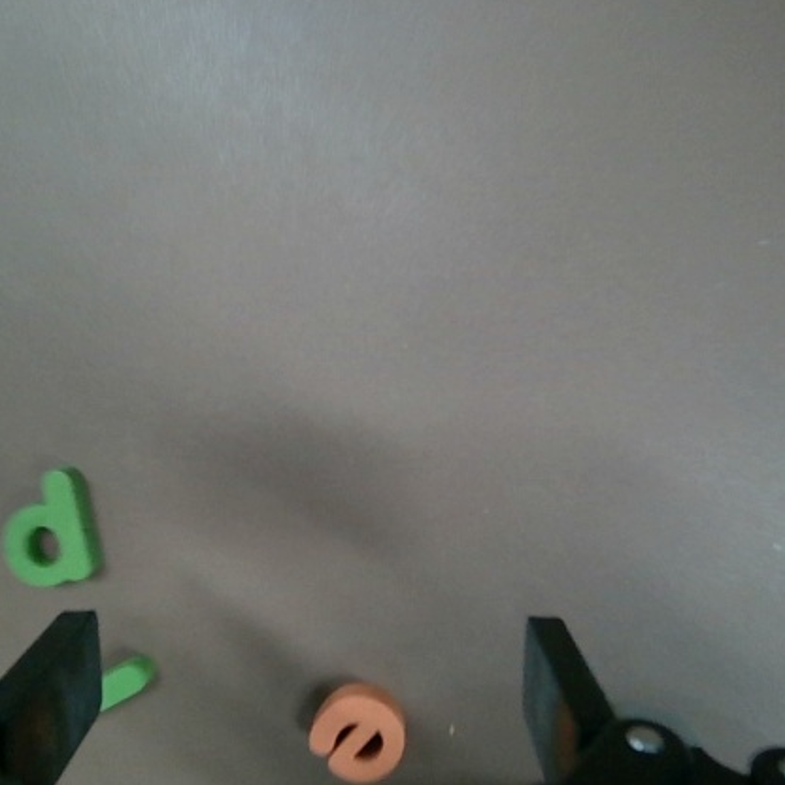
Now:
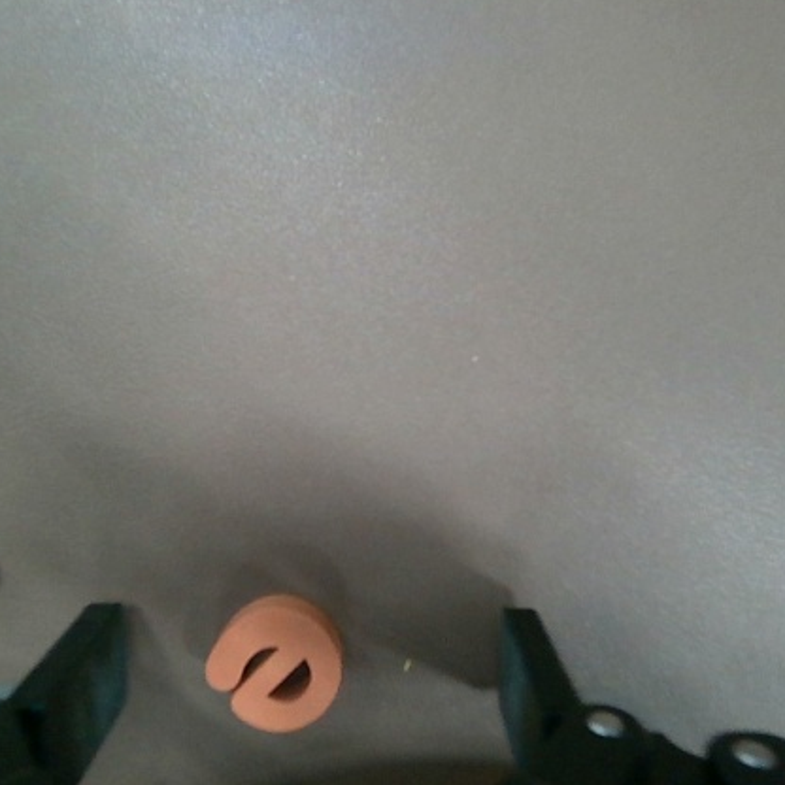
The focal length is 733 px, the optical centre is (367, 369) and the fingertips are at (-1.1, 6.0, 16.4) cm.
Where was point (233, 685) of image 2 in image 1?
[328, 751]
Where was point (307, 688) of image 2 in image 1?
[381, 751]
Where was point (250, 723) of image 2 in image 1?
[342, 777]
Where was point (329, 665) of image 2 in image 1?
[395, 733]
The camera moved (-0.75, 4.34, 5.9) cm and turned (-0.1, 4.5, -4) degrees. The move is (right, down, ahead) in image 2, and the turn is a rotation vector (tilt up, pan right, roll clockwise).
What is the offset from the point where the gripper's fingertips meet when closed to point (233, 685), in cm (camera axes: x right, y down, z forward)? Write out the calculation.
Same point in image 1: (328, 751)
Lens distortion: small
Without the rotation = (328, 751) rotated by (0.1, -4.5, 4) degrees = (243, 747)
Disparity in y = 747 - 685 = 62 px
Pixels from centre = 747 - 369 = 378 px
Depth = (focal length * move down - pixels from centre * move ahead) / disparity = (733 * 4.34 - 378 * 5.9) / 62 = (3181.22 - 2230.2) / 62 = 951.02 / 62 = 15.3 cm
Right of the camera = (x - centre x) * depth / focal length = (233 - 367) * 15.3 / 733 = -2.8 cm
Down from the camera = (y - centre y) * depth / focal length = (685 - 369) * 15.3 / 733 = 6.6 cm
From the fingertips = (right, down, depth) - fingertips = (-2.8, 6.6, 15.3) - (-1.1, 6.0, 16.4) = (-1.7, 0.6, -1.1) cm
Between the fingers? yes
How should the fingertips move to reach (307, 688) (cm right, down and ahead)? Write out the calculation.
Same point in image 1: (381, 751)
Lens distortion: small
Without the rotation = (381, 751) rotated by (0.1, -4.5, 4) degrees = (297, 749)
Disparity in y = 749 - 688 = 61 px
Pixels from centre = 749 - 369 = 380 px
Depth = (focal length * move down - pixels from centre * move ahead) / disparity = (733 * 4.34 - 380 * 5.9) / 61 = (3181.22 - 2242) / 61 = 939.22 / 61 = 15.4 cm
Right of the camera = (x - centre x) * depth / focal length = (307 - 367) * 15.4 / 733 = -1.3 cm
Down from the camera = (y - centre y) * depth / focal length = (688 - 369) * 15.4 / 733 = 6.7 cm
From the fingertips = (right, down, depth) - fingertips = (-1.3, 6.7, 15.4) - (-1.1, 6.0, 16.4) = (-0.2, 0.7, -1.0) cm
Between the fingers? yes
